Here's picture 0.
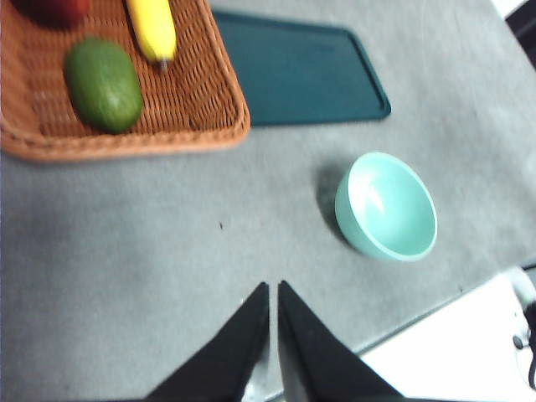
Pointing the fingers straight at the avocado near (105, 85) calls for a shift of 13 centimetres left and 5 centimetres up.
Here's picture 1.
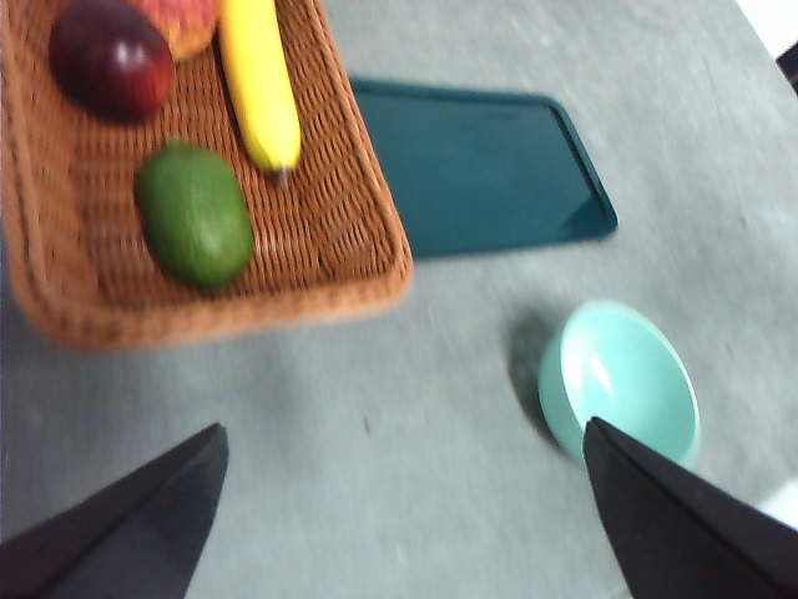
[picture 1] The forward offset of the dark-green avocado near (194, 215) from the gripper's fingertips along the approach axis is 18 centimetres.
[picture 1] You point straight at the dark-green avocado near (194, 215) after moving 11 centimetres left and 1 centimetre up.
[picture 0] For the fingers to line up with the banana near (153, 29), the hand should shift 11 centimetres left.
